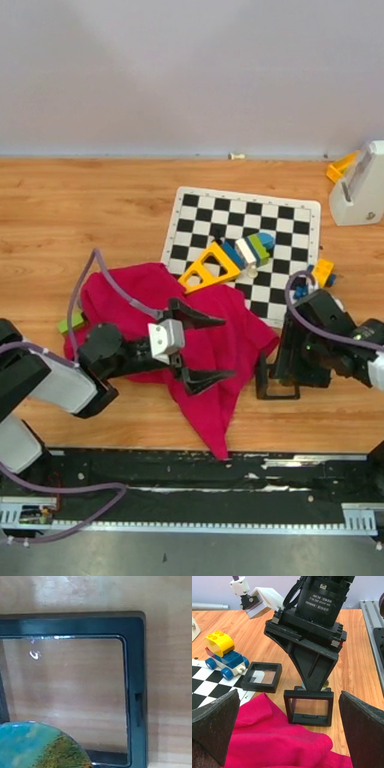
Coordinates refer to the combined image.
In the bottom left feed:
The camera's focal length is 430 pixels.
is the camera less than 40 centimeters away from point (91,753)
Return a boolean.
true
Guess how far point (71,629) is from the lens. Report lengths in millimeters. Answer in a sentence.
The range from the camera to point (71,629) is 158 millimeters.
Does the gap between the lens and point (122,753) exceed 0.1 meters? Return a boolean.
true
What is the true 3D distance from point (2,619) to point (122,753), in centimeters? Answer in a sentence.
A straight line from point (2,619) to point (122,753) would be 7.6 centimeters long.
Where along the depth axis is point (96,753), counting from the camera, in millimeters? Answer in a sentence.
From the viewpoint of this photo, point (96,753) is 186 millimeters away.
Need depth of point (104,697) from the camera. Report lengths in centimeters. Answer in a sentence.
From where the picture was taken, point (104,697) is about 17.5 centimeters away.
